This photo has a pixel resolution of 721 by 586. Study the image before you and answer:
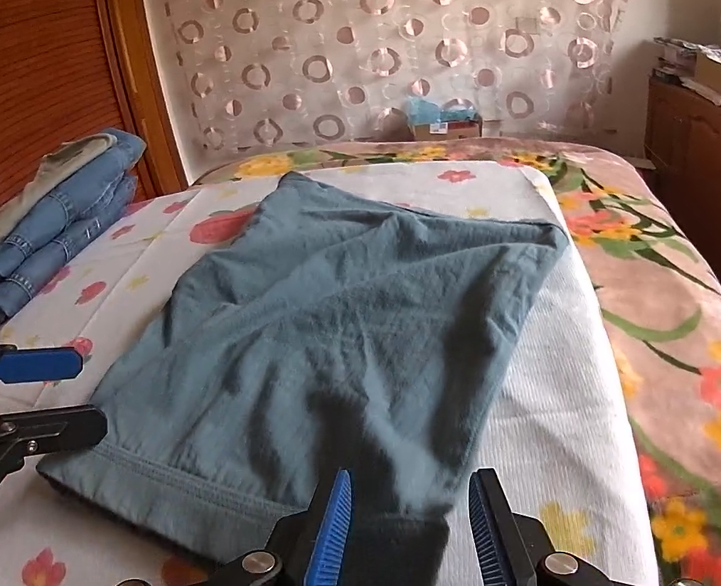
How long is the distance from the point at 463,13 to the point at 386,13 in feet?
1.14

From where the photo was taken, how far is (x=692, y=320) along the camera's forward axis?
570mm

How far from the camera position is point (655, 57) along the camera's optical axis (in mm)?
1646

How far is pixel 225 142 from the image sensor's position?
2.37 meters

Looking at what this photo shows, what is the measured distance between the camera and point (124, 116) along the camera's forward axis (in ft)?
4.04

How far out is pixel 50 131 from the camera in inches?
37.56

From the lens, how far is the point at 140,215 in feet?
1.82

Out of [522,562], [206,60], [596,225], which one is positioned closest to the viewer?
[522,562]

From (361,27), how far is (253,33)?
0.53 metres

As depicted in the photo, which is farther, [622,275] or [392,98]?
[392,98]

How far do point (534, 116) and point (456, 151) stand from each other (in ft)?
2.74

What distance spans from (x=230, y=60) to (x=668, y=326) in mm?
2279

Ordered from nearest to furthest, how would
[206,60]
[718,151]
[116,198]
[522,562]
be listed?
1. [522,562]
2. [116,198]
3. [718,151]
4. [206,60]

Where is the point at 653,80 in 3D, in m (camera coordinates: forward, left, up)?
(1.652, -1.294, 1.073)

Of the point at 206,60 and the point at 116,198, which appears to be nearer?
the point at 116,198

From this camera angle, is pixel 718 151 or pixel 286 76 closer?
pixel 718 151

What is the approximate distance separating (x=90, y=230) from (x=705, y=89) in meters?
1.96

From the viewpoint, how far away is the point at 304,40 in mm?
1987

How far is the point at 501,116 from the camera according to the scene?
6.644 ft

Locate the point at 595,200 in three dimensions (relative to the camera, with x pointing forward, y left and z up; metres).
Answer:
(0.981, -0.547, 0.243)

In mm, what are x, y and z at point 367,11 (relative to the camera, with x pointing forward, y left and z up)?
(1867, -1, 1337)

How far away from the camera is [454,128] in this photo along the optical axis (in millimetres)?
1927

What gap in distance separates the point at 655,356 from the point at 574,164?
3.141 feet
